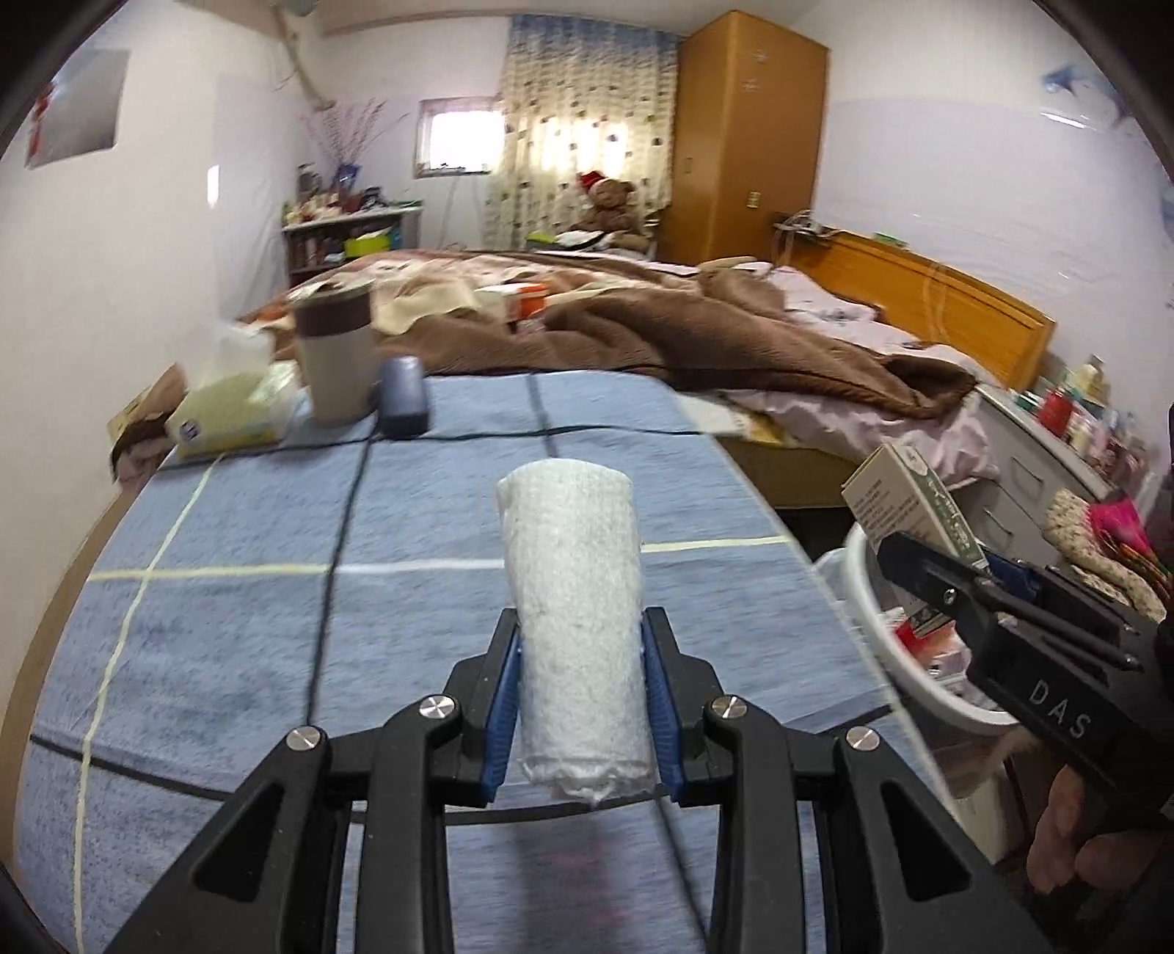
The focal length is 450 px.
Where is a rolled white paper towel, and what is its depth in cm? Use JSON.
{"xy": [572, 623], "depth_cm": 11.1}
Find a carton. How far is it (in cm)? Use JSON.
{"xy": [910, 506], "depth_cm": 13.2}
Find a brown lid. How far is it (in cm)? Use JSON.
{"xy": [335, 313], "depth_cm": 33.0}
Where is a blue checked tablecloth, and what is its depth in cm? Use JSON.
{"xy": [256, 623], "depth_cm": 21.2}
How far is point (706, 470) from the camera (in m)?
0.38
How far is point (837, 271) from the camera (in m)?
1.49
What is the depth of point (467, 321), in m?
0.68
